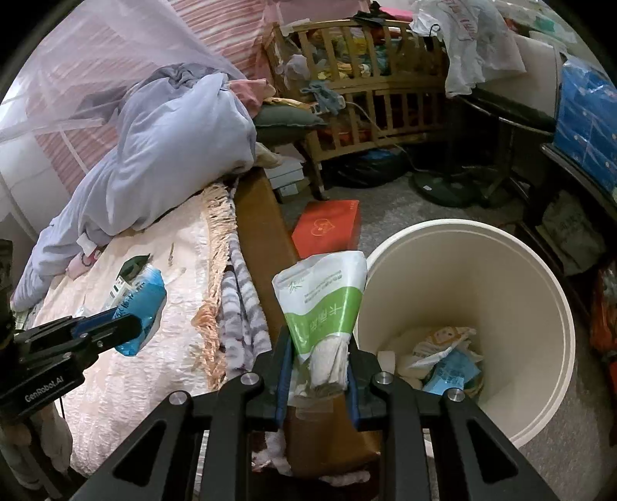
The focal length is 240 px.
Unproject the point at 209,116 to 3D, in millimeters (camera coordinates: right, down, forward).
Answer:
(-169, -260, 310)

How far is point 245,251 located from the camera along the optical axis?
0.30 m

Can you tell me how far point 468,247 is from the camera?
10.21 inches

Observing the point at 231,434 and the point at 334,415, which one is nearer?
the point at 231,434

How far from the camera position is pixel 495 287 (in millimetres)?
265

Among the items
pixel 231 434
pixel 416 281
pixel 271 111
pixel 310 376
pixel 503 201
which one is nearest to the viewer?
pixel 231 434

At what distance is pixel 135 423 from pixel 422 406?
282 mm

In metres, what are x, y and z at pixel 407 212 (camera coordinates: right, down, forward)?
(0.412, -0.253, 0.934)

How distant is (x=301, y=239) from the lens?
799 mm

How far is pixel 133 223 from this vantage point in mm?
416

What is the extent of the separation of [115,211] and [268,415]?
0.53m

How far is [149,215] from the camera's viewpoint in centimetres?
38.9

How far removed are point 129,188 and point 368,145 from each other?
955mm

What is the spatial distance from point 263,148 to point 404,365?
0.47m

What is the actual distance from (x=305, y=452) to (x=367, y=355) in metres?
0.12

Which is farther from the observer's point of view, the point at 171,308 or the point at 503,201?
the point at 503,201

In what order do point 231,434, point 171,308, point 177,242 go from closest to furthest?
1. point 231,434
2. point 171,308
3. point 177,242

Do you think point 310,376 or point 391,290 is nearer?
point 310,376

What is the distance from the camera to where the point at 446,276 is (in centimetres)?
30.0

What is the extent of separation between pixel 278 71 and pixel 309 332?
1.02m

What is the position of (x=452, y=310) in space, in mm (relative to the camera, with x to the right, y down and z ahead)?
(238, 64, 344)

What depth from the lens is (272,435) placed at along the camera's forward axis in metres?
0.15

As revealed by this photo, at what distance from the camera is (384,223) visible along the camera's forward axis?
36.20 inches
